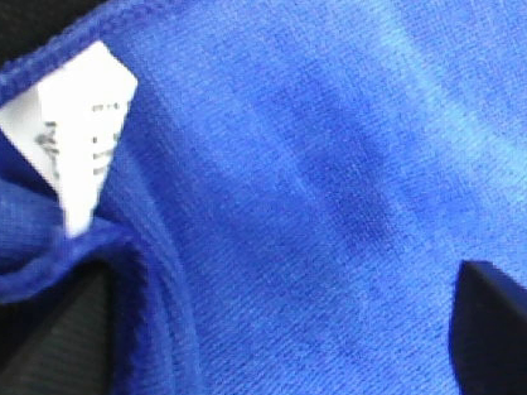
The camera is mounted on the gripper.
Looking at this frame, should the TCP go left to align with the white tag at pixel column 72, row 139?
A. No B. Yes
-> B
